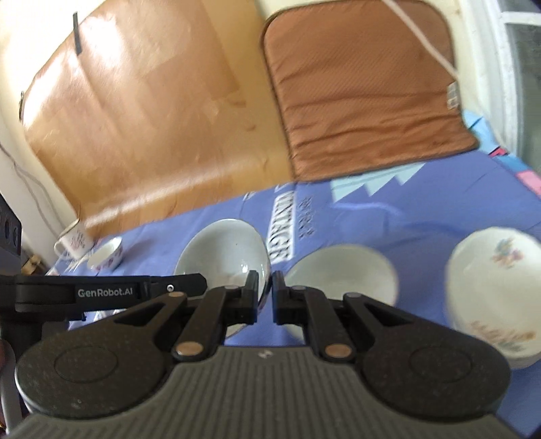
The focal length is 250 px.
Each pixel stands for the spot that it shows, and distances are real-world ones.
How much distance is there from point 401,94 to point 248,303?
449 mm

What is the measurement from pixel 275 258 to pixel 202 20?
1.387ft

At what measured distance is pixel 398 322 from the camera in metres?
0.066

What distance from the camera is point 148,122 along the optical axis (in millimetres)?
475

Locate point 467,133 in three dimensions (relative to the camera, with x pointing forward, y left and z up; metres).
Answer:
(0.341, -0.384, 0.160)

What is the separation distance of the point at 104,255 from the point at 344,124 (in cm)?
52.3

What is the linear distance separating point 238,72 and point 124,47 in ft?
0.857

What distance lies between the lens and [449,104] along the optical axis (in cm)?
35.5

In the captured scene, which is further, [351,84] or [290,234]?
[351,84]

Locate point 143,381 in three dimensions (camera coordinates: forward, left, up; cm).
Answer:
(4.2, 2.7, -3.6)

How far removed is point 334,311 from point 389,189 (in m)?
0.283

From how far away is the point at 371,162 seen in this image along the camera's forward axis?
383 millimetres

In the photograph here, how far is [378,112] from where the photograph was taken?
0.392 meters

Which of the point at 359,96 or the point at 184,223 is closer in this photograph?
the point at 359,96

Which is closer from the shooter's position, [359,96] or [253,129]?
[359,96]

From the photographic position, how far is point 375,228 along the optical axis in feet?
0.834

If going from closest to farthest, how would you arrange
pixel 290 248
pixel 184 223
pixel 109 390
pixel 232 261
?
1. pixel 109 390
2. pixel 232 261
3. pixel 290 248
4. pixel 184 223

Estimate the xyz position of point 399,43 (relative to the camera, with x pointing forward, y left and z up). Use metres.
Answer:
(0.308, -0.229, 0.298)

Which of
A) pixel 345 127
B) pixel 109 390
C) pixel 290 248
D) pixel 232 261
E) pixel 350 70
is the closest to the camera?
pixel 109 390

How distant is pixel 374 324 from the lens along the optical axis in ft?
0.209

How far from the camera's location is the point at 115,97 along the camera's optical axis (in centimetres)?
44.0

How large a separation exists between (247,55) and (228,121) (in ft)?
0.449

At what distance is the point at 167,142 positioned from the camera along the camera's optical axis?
49.9 centimetres
